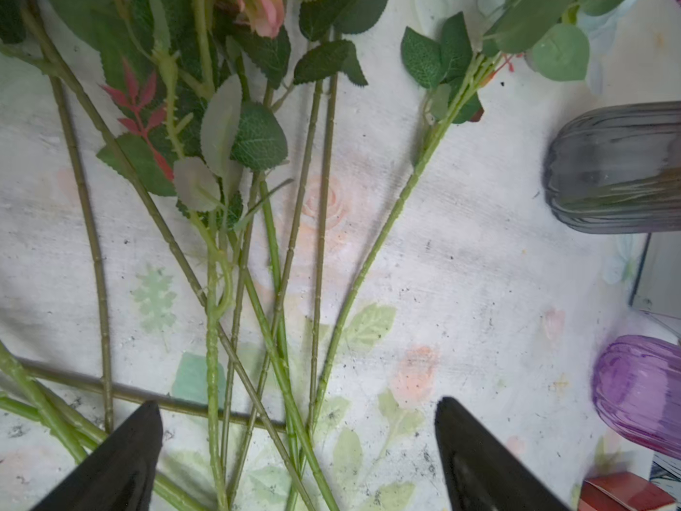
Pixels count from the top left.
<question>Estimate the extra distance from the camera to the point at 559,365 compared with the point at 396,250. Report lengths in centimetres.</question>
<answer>Close to 11.9 centimeters.</answer>
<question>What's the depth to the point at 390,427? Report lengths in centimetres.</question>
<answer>About 26.8 centimeters from the camera.</answer>
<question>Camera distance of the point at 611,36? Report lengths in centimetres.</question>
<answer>That's 36.0 centimeters.</answer>
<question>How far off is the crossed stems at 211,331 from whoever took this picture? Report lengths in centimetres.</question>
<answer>16.1 centimeters from the camera.</answer>
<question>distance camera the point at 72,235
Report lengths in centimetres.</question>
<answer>It's roughly 14.7 centimeters from the lens.</answer>
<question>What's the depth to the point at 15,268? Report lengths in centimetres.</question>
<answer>It's roughly 13.7 centimeters from the lens.</answer>
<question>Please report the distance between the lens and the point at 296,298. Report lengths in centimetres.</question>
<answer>About 21.5 centimeters from the camera.</answer>
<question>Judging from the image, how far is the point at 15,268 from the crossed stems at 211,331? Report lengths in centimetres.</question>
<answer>About 9.6 centimeters.</answer>
